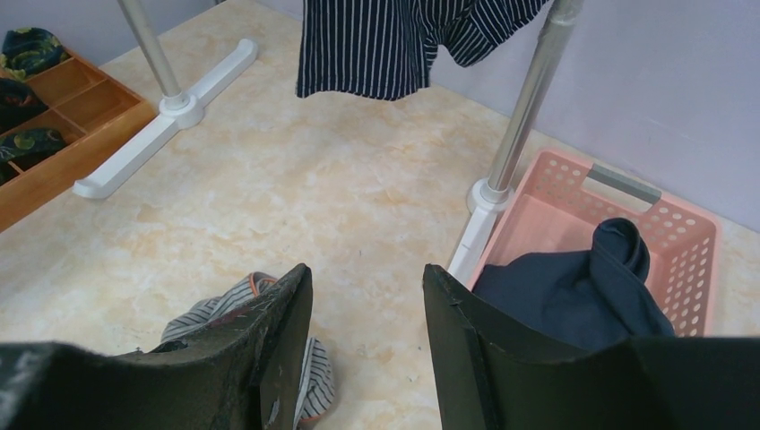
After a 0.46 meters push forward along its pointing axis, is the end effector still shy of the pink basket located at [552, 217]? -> No.
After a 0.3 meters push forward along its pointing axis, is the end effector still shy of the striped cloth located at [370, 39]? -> No.
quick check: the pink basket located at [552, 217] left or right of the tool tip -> Right.
